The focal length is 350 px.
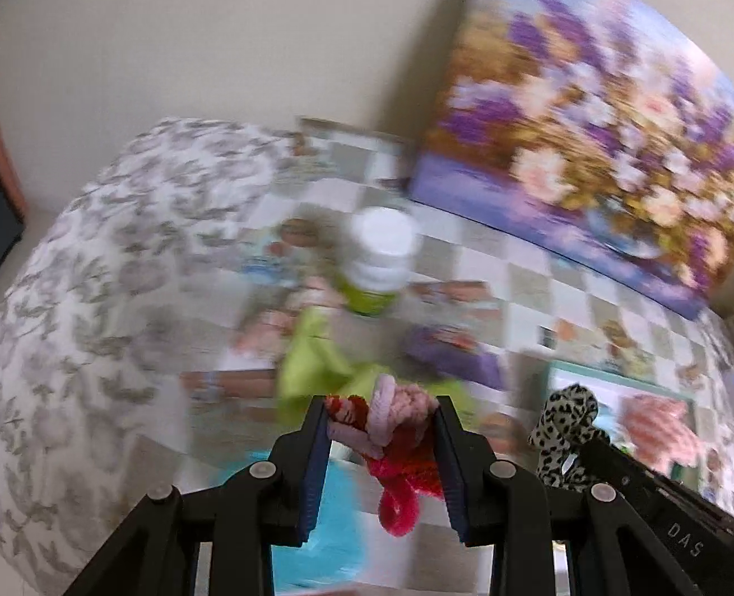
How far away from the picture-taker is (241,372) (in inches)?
11.13

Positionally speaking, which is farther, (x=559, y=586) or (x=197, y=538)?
(x=559, y=586)

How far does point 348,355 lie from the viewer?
307 mm

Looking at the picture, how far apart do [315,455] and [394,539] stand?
0.20 m

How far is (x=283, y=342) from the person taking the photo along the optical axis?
0.906ft

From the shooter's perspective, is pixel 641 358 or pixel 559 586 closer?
pixel 559 586

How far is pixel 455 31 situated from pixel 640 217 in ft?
1.17

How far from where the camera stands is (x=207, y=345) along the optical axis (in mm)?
290

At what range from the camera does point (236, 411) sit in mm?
263

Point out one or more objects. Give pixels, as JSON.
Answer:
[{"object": "pink-and-red hair tie", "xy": [388, 437]}]

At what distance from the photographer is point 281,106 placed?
47.3cm

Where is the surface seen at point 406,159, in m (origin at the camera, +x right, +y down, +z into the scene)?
(0.053, -0.192, 0.446)

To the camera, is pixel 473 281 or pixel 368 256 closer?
pixel 368 256

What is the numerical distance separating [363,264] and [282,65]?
384 millimetres

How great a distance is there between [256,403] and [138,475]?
130mm

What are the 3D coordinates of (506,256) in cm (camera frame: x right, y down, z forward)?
(17.5, -5.4, 40.8)

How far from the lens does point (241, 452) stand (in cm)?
24.5

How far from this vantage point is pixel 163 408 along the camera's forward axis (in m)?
0.25
